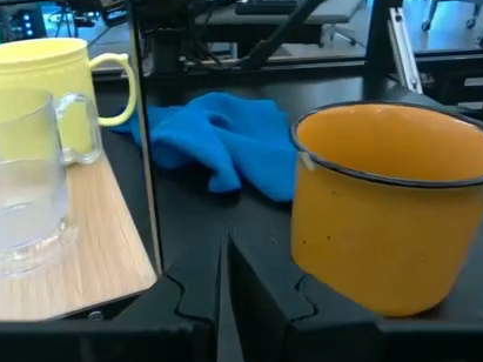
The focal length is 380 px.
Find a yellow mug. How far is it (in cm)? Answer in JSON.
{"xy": [403, 162], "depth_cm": 25.1}
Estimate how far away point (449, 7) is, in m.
3.81
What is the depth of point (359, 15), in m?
0.88
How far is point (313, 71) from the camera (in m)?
0.68
